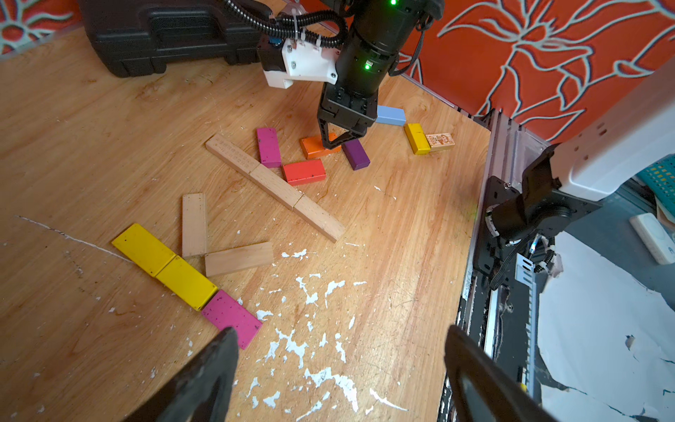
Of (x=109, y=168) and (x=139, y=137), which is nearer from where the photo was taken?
(x=109, y=168)

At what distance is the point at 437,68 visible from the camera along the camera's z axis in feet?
1.938

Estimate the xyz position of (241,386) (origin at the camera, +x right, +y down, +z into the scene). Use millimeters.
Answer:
(-105, 179, 247)

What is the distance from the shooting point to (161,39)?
348 millimetres

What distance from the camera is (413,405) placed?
28.2 cm

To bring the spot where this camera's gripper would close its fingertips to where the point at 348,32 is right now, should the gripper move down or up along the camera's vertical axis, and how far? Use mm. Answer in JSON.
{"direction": "up", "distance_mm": 228}

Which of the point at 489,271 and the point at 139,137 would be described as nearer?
the point at 139,137

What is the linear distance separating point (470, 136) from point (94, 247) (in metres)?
0.642

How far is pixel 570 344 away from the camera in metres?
0.373

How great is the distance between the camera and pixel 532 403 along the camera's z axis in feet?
0.203

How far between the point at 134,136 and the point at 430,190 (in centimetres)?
46.2

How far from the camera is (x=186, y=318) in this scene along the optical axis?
25.8cm

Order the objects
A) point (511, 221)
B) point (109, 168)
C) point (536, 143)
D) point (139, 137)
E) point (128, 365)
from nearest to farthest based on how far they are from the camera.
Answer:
point (128, 365) → point (109, 168) → point (139, 137) → point (511, 221) → point (536, 143)

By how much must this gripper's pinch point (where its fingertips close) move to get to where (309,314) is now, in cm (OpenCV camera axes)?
(-4.0, 7.8, 19.7)

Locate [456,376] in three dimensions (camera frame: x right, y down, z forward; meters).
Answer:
(0.042, 0.059, 0.087)

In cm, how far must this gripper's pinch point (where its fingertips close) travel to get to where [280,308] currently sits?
21.7

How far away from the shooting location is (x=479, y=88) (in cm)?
58.2

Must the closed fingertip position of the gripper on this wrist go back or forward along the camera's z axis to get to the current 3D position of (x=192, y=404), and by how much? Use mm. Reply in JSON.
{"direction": "back", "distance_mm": 27}

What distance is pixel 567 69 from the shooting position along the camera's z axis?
1.595ft

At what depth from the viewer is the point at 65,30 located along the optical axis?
0.377m

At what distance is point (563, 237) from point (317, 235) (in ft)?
1.616

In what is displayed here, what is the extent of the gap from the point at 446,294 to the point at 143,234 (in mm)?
402

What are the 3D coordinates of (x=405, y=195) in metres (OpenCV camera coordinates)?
(0.110, -0.013, 0.408)

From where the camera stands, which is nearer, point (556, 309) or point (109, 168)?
point (109, 168)

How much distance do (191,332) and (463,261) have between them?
1.262 feet

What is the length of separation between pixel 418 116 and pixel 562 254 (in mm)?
374

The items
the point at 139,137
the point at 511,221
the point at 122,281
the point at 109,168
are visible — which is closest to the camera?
the point at 122,281
